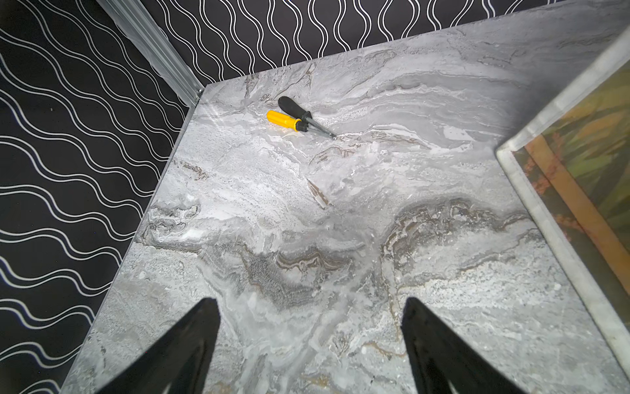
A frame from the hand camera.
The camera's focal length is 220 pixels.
To aim straight at the yellow handle, how far up or down in the gripper's own frame should the gripper travel? Answer: Should be 1.9 centimeters up.
How much farther forward along the tool axis is the yellow handle than the fingertips? Answer: About 30.8 centimeters along the axis.
sideways move needed to align with the yellow handle? Answer: Estimate: 5.6 centimeters left.
